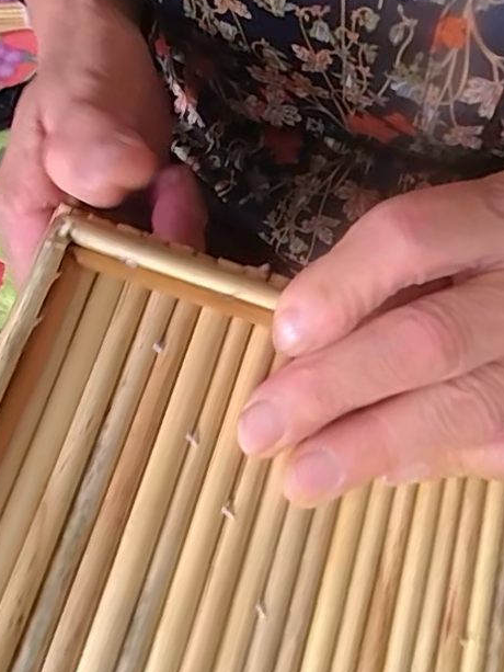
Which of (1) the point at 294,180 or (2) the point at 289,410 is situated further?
(1) the point at 294,180

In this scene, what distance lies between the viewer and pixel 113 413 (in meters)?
0.163

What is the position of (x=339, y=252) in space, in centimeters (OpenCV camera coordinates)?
(2.2, -2.1, 15.4)

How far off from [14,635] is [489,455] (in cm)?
12.1

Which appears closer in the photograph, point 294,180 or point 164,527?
point 164,527

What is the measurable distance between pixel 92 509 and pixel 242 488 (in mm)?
38

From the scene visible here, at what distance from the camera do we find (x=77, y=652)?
159 millimetres

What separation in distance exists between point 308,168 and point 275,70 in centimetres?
5.3

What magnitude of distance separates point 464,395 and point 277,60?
131mm

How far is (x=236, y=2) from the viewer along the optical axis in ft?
0.624

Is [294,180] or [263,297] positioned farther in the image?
[294,180]

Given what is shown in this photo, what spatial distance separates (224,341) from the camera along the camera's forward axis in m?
0.172

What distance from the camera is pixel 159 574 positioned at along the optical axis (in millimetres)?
166

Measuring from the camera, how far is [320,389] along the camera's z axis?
0.159 meters

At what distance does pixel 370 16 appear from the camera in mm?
171

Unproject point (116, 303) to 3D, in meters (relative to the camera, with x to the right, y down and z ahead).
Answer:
(-0.036, -0.009, 0.165)

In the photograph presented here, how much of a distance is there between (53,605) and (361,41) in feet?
0.575

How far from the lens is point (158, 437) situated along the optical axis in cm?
16.6

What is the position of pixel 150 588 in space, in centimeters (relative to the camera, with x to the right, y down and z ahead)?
(-2.5, 6.0, 16.5)

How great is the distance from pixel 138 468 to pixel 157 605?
0.106ft

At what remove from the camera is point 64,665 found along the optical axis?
0.159 meters
